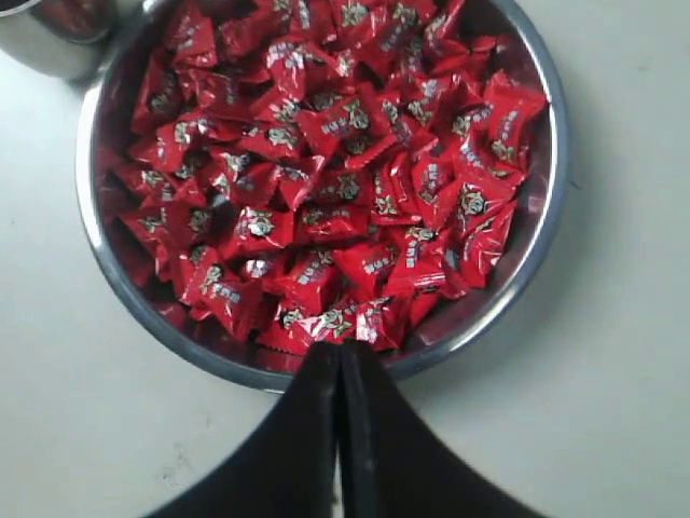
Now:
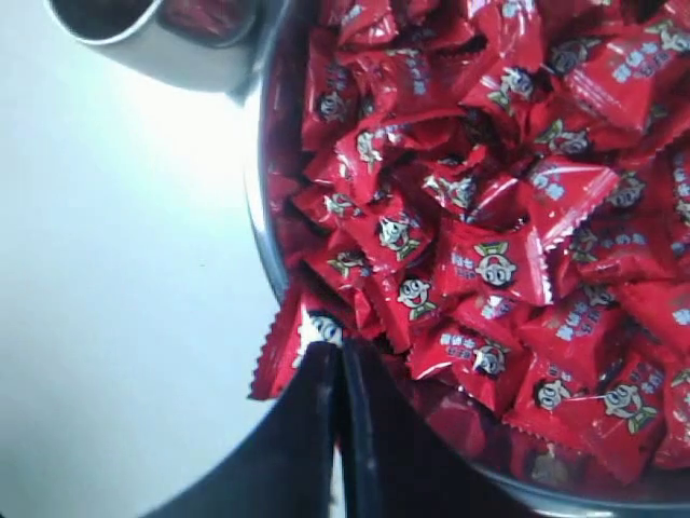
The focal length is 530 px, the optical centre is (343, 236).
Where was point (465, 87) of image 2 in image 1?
[260, 109]
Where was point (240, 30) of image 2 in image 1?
[94, 36]
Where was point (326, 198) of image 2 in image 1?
[143, 172]
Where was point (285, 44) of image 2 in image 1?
[129, 52]
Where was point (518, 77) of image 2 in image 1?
[293, 107]
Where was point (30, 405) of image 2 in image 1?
out of view
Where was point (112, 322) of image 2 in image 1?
out of view
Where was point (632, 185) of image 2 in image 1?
[351, 185]
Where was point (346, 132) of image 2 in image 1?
[167, 123]
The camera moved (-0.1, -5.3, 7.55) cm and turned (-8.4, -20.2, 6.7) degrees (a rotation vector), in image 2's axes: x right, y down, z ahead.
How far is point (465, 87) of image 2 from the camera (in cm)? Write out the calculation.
In image 1: (260, 109)
Lens distortion: small
Without the rotation = (260, 109) rotated by (8.4, 20.2, -6.7) degrees = (429, 22)
Parallax in y = 22 - 87 = -65 px
Pixels from centre = 22 - 236 = -214 px
Depth = (focal length * move down - pixels from centre * move ahead) / parallax = (530 * (-5.3) - (-214) * 7.55) / (-65) = (-2809 - (-1615.7)) / (-65) = -1193.3 / (-65) = 18.4 cm
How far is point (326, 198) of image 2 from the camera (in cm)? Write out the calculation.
In image 1: (143, 172)
Lens distortion: small
Without the rotation = (143, 172) rotated by (8.4, 20.2, -6.7) degrees = (326, 110)
Parallax in y = 110 - 198 = -88 px
Pixels from centre = 110 - 236 = -126 px
Depth = (focal length * move down - pixels from centre * move ahead) / parallax = (530 * (-5.3) - (-126) * 7.55) / (-88) = (-2809 - (-951.3)) / (-88) = -1857.7 / (-88) = 21.1 cm
